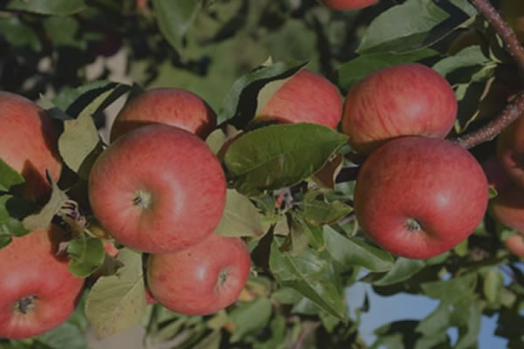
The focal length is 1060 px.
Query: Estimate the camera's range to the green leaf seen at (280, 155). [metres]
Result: ~0.60 m
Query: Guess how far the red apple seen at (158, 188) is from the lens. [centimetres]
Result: ~58 cm
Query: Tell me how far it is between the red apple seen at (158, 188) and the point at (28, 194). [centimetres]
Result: ~8 cm
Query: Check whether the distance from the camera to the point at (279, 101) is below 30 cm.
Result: No
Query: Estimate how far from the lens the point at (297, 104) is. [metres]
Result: ~0.66 m
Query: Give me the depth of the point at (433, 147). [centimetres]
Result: ~63 cm
